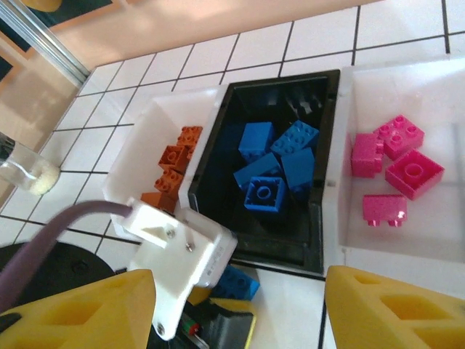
Operator: If columns are counted from the image's left edge, is the studded pink lego @ <414, 174>'s column number minus the blue lego @ <301, 136>'s negative or positive?
Robot: Positive.
Operator: Suppose the studded pink lego @ <414, 174> leans over sideways onto the blue lego @ <301, 136>. Which side of the studded pink lego @ <414, 174> should be propped, right or left, camera's view?
Robot: Left.
